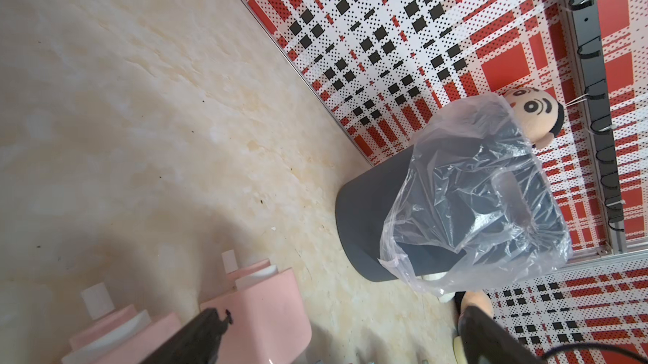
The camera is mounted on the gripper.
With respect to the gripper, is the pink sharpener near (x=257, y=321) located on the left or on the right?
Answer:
Left.
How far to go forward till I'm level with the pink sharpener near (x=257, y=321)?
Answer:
Approx. 5.7 centimeters.
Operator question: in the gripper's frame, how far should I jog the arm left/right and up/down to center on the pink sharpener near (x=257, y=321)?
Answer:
Left 6.0 centimeters, down 8.2 centimeters.
